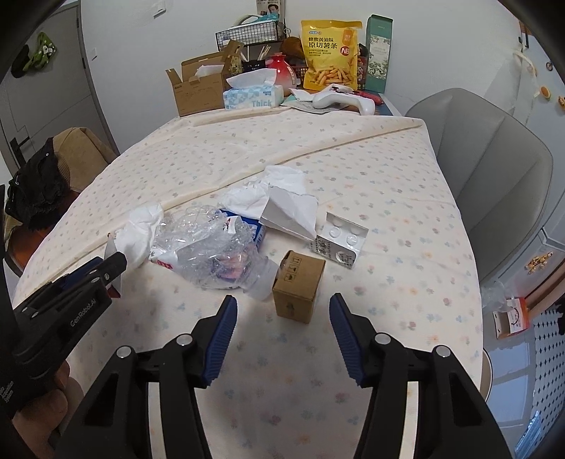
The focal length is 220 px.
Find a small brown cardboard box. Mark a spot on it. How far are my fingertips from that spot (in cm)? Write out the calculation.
Where the fingertips would meet: at (284, 302), depth ≈ 12.9 cm
Small brown cardboard box: at (299, 276), depth ≈ 13.2 cm
Forward = object depth - fingertip depth = 13.2 - 12.9 = 0.3 cm
Right of the fingertips ≈ 0.9 cm
Down from the fingertips ≈ -1.6 cm
Straight-line distance = sqrt(forward^2 + right^2 + down^2) = sqrt(0.3^2 + 0.9^2 + (-1.6)^2) = 1.9 cm
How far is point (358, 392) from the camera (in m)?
0.12
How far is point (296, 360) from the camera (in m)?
0.14
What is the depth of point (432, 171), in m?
0.28
